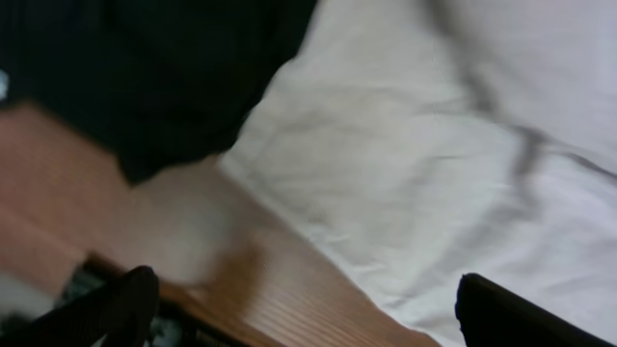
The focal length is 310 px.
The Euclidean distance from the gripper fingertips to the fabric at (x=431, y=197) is 0.258 m.
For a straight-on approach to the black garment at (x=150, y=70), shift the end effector 0.131 m left and 0.036 m up.
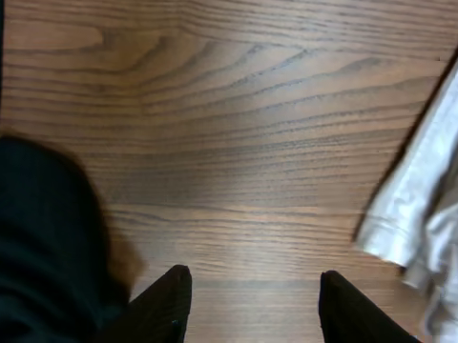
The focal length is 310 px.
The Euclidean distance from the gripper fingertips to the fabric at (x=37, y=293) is 0.213 m.
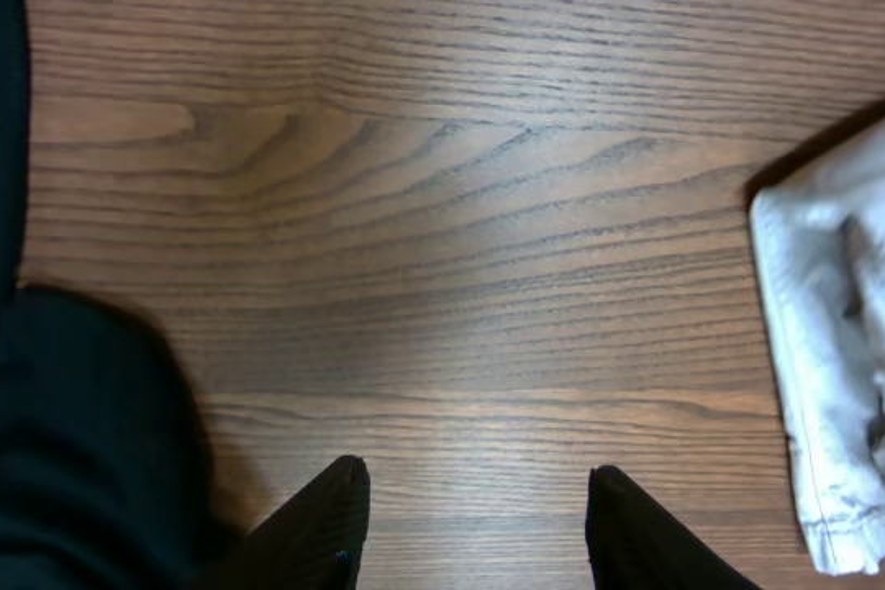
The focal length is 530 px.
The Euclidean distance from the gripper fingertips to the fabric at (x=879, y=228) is 0.221 m.
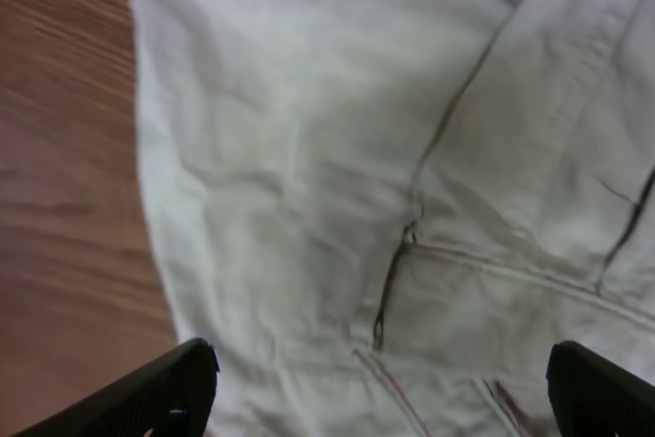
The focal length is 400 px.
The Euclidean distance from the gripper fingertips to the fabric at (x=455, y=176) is 0.097 m.
